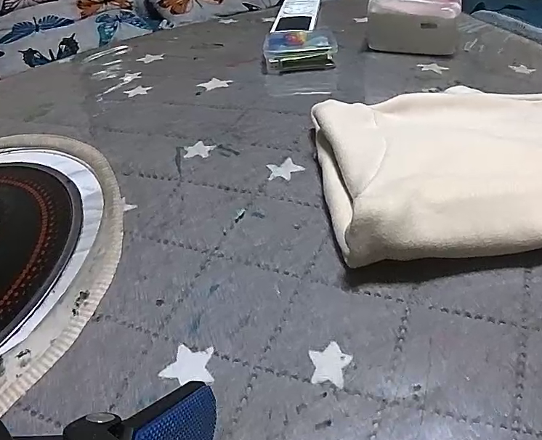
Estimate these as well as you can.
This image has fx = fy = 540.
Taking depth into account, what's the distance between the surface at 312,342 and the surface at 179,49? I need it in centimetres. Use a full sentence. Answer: The distance from the surface at 312,342 to the surface at 179,49 is 43.4 cm.
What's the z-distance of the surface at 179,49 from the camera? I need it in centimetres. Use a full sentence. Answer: The surface at 179,49 appears at a camera distance of 56.7 cm.
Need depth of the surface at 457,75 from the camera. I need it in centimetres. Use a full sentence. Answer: The surface at 457,75 is at a depth of 44.9 cm.
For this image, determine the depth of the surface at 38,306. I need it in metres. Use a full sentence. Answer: In camera coordinates, the surface at 38,306 has a depth of 0.264 m.
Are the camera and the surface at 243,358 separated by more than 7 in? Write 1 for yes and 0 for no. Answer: 1
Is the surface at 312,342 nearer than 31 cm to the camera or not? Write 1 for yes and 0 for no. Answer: 1
